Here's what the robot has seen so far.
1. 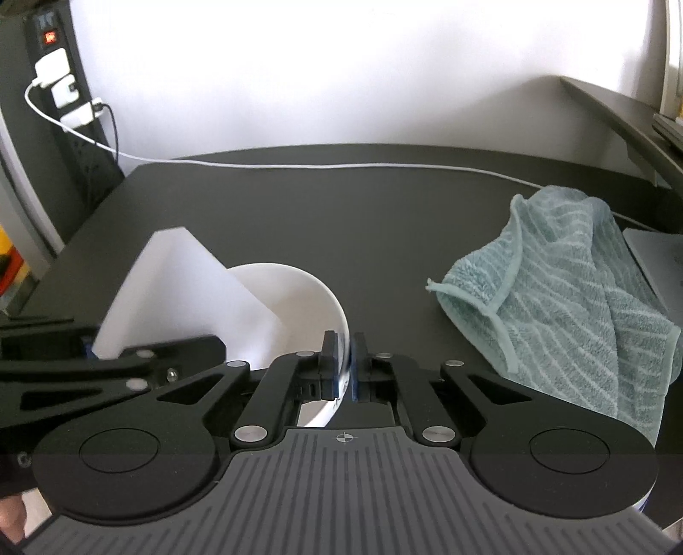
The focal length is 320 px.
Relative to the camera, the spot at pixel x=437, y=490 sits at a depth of 4.2cm.
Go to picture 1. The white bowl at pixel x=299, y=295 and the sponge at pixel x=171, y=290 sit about 7.1cm from each other.
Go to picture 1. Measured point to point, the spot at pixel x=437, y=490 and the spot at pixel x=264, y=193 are 36.2cm apart.
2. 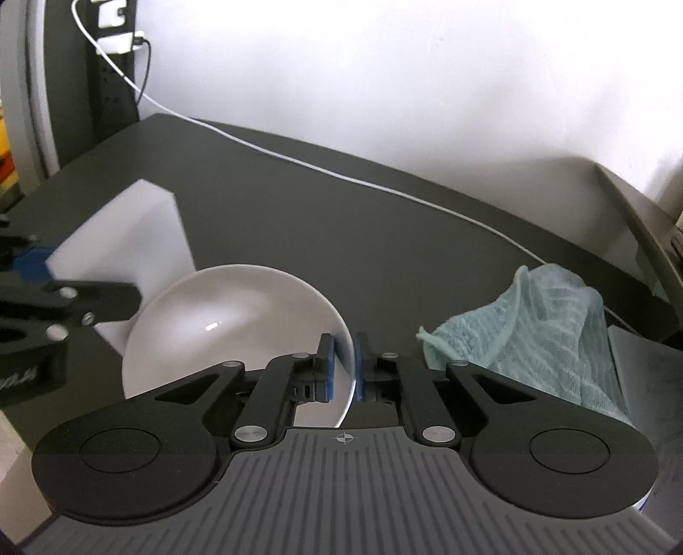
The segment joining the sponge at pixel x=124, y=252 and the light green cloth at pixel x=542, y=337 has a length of 30.2cm.
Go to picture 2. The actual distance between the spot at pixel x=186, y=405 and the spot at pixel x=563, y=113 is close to 44.7cm.
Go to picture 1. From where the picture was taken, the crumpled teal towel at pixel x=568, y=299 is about 19.9cm away.
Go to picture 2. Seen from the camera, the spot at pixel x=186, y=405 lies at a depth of 6.3cm.
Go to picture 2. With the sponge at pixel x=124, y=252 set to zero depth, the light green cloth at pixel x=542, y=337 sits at 12.0cm.
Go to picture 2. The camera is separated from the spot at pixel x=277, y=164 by 37.7cm.
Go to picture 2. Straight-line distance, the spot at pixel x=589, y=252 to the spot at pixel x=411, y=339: 37.7cm.
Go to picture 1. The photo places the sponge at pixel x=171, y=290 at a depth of 12.2cm.
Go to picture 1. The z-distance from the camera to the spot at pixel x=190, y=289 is 13.0cm.
